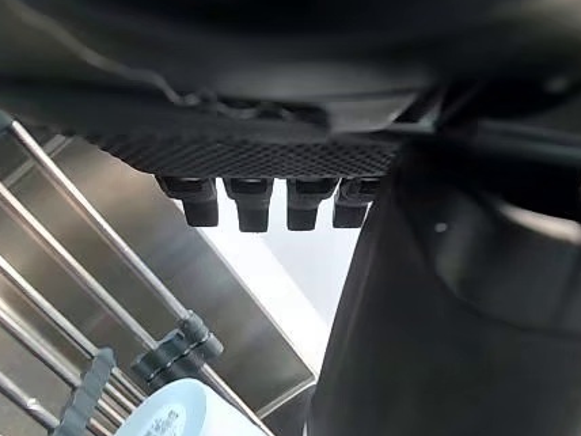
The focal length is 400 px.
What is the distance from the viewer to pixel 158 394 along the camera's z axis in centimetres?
20.8

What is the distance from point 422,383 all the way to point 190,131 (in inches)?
1.97

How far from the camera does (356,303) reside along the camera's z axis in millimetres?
61

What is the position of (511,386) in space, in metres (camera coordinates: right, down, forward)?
(0.028, 0.021, 0.049)

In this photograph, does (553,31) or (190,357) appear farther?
(190,357)

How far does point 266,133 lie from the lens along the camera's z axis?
6.4 centimetres

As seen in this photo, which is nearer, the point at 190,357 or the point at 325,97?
the point at 325,97

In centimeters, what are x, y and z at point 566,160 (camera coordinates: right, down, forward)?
(3.4, -0.7, 5.2)

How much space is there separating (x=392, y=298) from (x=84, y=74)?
0.159 feet

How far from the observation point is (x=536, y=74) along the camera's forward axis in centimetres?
5.0

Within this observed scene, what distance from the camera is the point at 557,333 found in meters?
0.046

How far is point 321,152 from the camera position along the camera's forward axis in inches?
2.99

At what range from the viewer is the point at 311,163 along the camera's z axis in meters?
0.081

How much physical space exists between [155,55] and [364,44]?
2.3cm

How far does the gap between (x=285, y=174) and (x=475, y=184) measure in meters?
0.044

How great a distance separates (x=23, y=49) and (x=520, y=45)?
0.181 feet

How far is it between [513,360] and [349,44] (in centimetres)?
4.1

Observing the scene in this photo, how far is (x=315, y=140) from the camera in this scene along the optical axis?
0.067 metres

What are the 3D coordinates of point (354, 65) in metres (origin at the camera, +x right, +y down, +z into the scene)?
(0.007, -0.017, 0.049)

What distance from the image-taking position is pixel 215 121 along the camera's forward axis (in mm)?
61

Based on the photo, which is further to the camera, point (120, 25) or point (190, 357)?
point (190, 357)
